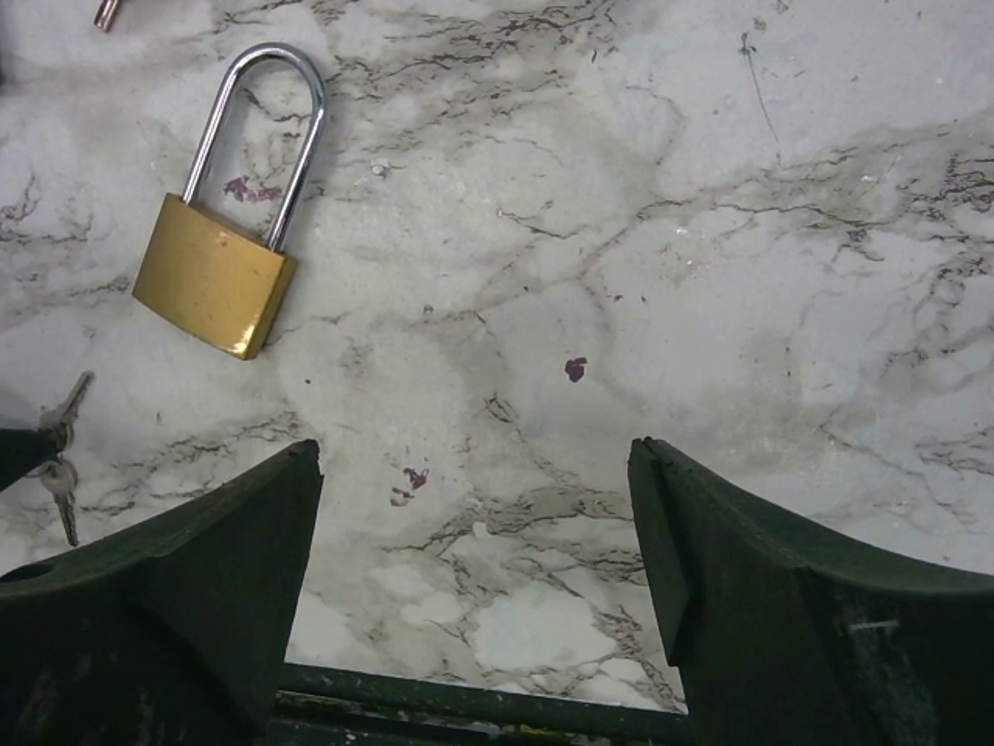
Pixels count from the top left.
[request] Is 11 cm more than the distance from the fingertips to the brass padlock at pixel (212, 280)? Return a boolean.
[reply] false
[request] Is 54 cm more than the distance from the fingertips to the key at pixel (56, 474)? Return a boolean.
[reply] true
